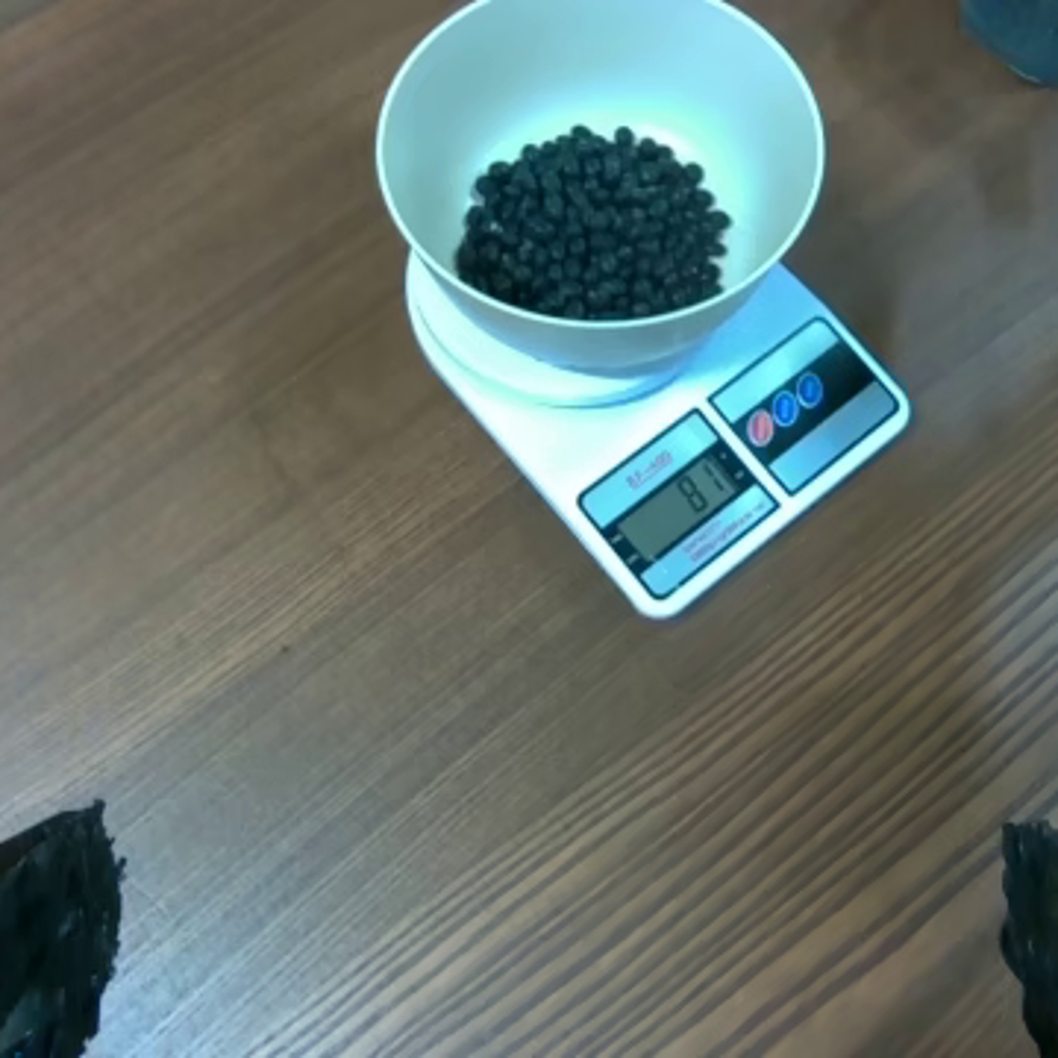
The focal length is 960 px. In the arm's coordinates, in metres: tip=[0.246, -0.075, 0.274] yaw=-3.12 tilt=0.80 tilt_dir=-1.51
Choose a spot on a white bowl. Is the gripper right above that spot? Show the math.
White bowl: pixel (530, 69)
Spot straight below the gripper: (601, 870)
Gap right in the picture ≈ -0.029 m
Gap up in the picture ≈ 0.317 m
Picture right, in the arm's axes = (cos(yaw), sin(yaw)) = (cos(-3.12), sin(-3.12)) = (-1.000, -0.022)
Picture up, in the arm's axes = (-sin(yaw), cos(yaw)) = (0.022, -1.000)
Move = gap right × picture right + gap up × picture up = -0.029 × (-1.000, -0.022) + 0.317 × (0.022, -1.000) = (0.036, -0.316) m
New position = tip + move = (0.246, -0.075) + (0.036, -0.316) = (0.282, -0.391) m
Length of the move = √(0.036² + (-0.316)²) = 0.318 m
Lined up (within 0.02 m)? 0.318 ≥ 0.02, so no
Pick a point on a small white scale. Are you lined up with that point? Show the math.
Small white scale: pixel (686, 456)
Spot straight below the gripper: (601, 870)
Gap right in the picture ≈ 0.036 m
Gap up in the picture ≈ 0.162 m
Picture right, in the arm's axes = (cos(yaw), sin(yaw)) = (cos(-3.12), sin(-3.12)) = (-1.000, -0.022)
Picture up, in the arm's axes = (-sin(yaw), cos(yaw)) = (0.022, -1.000)
Move = gap right × picture right + gap up × picture up = 0.036 × (-1.000, -0.022) + 0.162 × (0.022, -1.000) = (-0.032, -0.163) m
New position = tip + move = (0.246, -0.075) + (-0.032, -0.163) = (0.214, -0.238) m
Length of the move = √((-0.032)² + (-0.163)²) = 0.166 m
Lined up (within 0.02 m)? 0.166 ≥ 0.02, so no
